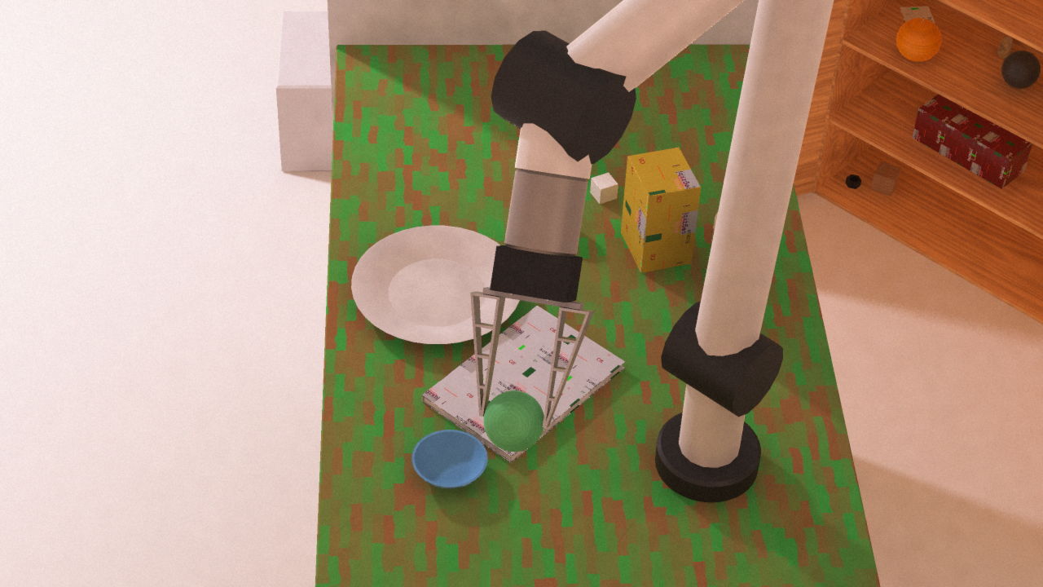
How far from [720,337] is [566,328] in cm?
35.6

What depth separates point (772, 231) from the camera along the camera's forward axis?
198.9cm

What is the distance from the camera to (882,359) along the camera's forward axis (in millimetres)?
3494

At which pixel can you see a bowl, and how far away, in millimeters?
[449,458], 2254 millimeters

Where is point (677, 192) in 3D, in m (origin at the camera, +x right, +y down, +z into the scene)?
(0.191, -0.123, 2.410)

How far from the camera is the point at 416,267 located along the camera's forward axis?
247.8 centimetres

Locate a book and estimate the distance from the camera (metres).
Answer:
(525, 374), 2.342 metres

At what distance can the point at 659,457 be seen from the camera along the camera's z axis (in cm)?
223.1

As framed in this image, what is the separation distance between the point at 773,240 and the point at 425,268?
0.609 m

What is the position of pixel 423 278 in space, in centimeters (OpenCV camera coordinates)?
(-12.3, -1.9, 246.5)

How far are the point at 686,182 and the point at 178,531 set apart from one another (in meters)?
1.182

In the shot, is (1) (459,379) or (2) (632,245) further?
(2) (632,245)

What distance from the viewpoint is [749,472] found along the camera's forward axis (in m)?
2.215

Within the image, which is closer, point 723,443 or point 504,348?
point 723,443

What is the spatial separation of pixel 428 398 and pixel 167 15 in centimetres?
207.2

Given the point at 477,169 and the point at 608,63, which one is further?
the point at 477,169

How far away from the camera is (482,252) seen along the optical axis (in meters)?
2.489

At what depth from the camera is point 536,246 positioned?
1.782m

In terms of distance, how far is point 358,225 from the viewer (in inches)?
99.89
